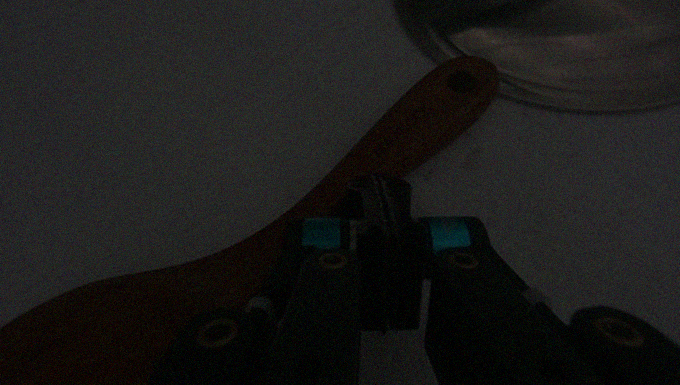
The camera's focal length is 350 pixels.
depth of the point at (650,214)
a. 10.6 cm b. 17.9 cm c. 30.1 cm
a. 10.6 cm

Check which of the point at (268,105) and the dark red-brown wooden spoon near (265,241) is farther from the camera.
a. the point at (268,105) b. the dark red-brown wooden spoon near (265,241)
a. the point at (268,105)

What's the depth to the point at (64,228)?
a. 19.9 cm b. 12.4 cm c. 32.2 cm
b. 12.4 cm

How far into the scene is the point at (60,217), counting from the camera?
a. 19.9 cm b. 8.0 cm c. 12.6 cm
c. 12.6 cm

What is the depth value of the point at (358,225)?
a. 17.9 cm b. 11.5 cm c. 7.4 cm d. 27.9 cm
c. 7.4 cm

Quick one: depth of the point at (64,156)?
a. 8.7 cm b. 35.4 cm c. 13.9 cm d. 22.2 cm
c. 13.9 cm

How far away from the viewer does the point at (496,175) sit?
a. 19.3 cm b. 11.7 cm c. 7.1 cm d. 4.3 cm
b. 11.7 cm

